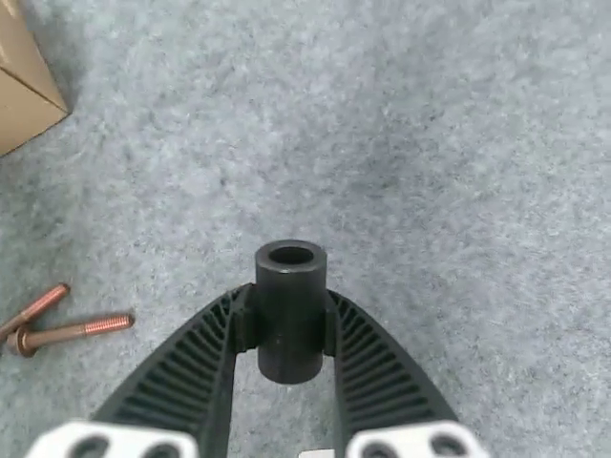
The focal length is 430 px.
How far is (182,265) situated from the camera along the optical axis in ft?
0.923

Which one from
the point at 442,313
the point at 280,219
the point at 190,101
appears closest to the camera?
the point at 442,313

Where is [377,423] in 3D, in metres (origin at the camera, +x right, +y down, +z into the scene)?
(0.012, 0.036, 0.081)

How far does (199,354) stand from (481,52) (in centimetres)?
28.1

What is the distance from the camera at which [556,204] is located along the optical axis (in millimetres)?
267

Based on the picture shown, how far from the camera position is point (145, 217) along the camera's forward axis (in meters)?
0.290

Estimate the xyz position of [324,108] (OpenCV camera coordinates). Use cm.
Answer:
(0.6, -8.3, 29.4)

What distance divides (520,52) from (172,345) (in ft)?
0.968

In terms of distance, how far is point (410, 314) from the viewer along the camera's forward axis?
263mm

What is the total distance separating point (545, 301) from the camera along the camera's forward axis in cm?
25.7

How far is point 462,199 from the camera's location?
273 millimetres

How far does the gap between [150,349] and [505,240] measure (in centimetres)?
23.2

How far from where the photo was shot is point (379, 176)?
28.1 centimetres

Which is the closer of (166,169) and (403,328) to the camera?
(403,328)

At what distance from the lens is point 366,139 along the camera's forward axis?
0.287 m

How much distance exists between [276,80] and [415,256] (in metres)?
0.154

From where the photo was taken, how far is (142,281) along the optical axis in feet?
0.924

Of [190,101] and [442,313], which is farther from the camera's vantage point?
[190,101]

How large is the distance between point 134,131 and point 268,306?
0.238m

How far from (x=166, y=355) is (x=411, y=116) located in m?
0.238

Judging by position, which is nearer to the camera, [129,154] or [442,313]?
[442,313]

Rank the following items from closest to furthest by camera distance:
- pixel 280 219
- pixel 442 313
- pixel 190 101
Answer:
pixel 442 313, pixel 280 219, pixel 190 101

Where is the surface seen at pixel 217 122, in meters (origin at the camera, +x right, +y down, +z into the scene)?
(-0.068, -0.074, 0.299)
